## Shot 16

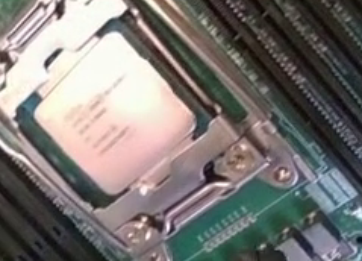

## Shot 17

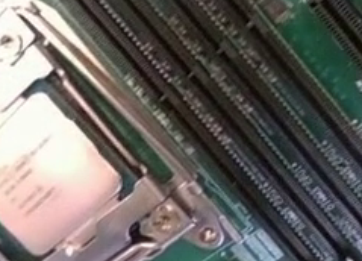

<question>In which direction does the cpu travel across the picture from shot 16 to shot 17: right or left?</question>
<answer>left</answer>
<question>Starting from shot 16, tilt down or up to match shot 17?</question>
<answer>up</answer>
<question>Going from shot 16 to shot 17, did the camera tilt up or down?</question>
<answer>up</answer>
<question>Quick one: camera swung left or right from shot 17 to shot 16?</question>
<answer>left</answer>
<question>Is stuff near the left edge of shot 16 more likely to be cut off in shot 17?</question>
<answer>yes</answer>
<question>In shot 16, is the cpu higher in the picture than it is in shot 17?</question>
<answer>yes</answer>
